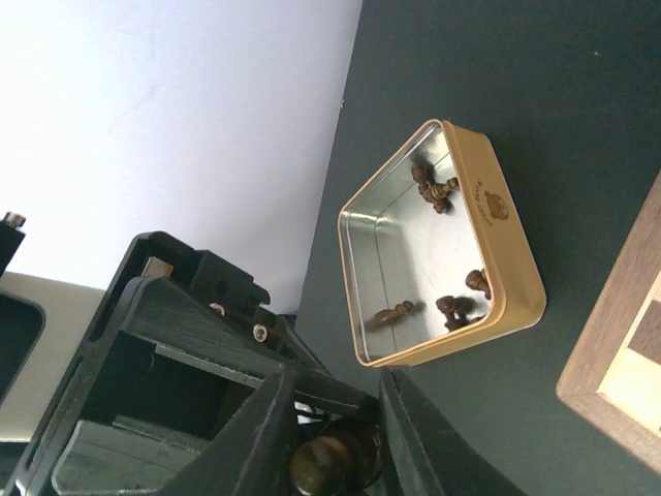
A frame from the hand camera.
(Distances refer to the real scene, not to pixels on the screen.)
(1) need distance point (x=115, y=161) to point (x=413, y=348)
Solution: 50.8 centimetres.
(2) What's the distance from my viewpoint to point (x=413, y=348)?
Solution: 33.9 centimetres.
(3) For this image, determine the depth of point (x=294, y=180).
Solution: 71.3 centimetres.
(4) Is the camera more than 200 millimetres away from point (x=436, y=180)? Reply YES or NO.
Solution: YES.
